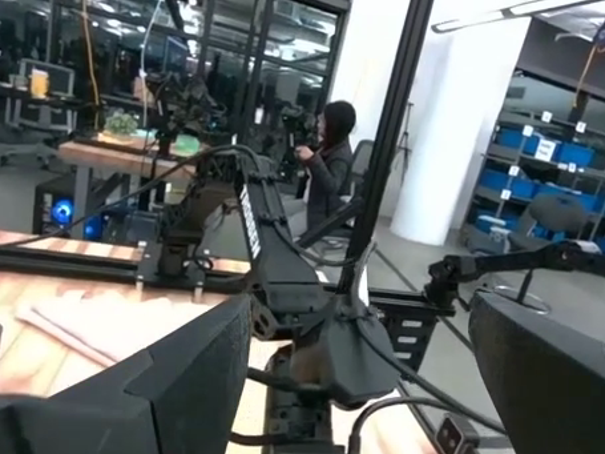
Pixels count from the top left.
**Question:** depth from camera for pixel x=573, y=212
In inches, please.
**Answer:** Roughly 133.3 in from the viewpoint.

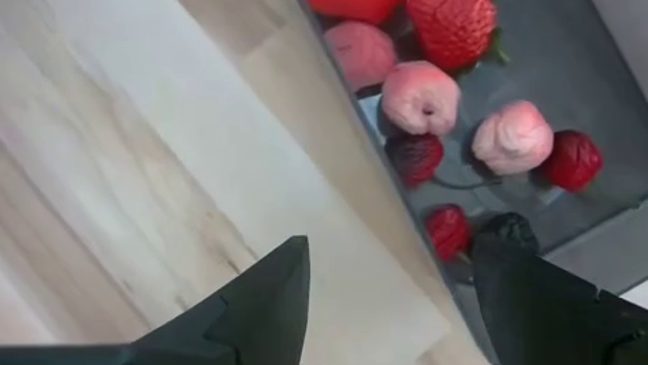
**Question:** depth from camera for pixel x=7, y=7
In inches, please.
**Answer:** Roughly 7.9 in from the viewpoint.

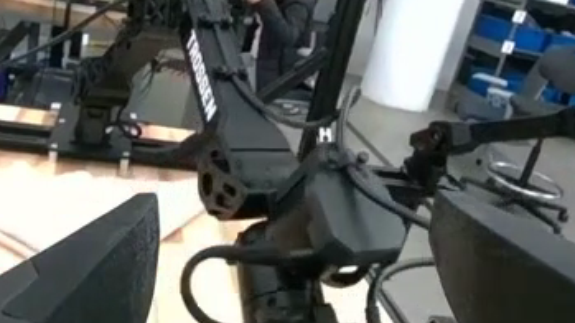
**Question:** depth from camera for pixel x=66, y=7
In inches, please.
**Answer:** Roughly 73.0 in from the viewpoint.

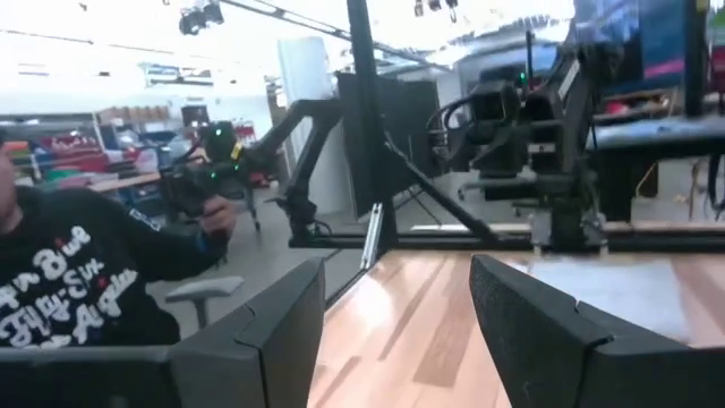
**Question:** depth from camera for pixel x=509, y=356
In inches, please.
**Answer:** Roughly 3.3 in from the viewpoint.

